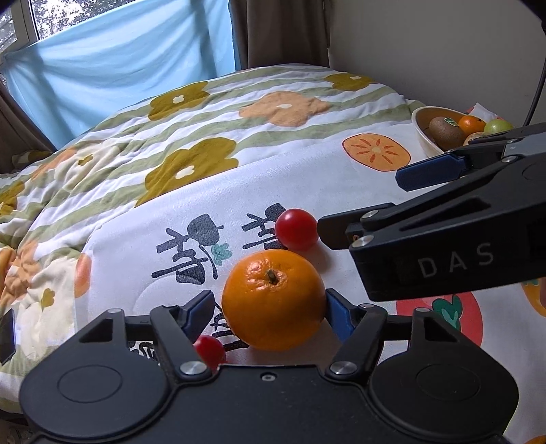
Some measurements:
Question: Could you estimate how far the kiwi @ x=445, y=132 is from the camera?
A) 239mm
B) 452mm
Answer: A

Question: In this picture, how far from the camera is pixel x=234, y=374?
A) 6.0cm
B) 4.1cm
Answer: A

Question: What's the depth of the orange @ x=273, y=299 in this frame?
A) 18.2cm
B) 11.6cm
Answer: B

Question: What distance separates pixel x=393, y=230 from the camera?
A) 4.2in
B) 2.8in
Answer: B

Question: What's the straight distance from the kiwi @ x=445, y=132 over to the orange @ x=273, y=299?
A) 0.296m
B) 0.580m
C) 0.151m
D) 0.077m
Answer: A

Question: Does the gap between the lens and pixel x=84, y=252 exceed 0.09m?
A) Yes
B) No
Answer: A

